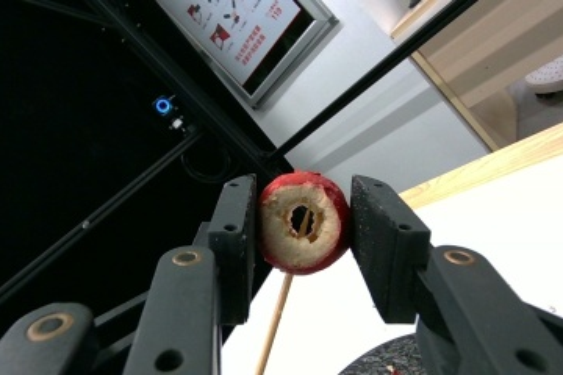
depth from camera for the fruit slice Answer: About 102mm
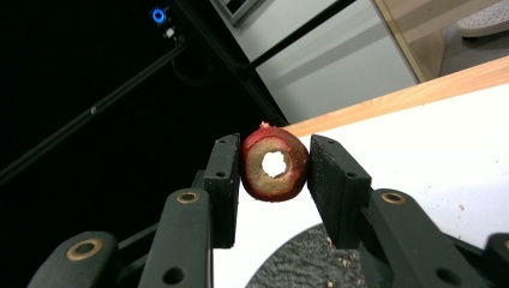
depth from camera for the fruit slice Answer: About 102mm
